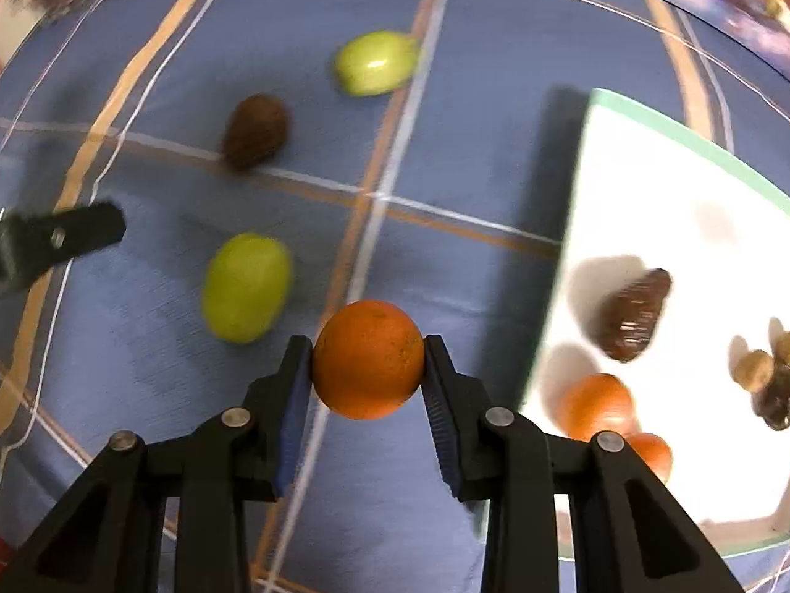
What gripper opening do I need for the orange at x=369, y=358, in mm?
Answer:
The orange at x=369, y=358: about 33 mm.
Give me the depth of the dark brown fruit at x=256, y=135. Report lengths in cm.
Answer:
Somewhere near 19 cm.
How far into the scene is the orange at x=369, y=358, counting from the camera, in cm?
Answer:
That's 10 cm.
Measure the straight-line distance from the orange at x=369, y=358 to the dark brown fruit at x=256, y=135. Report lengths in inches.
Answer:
6 in or so.
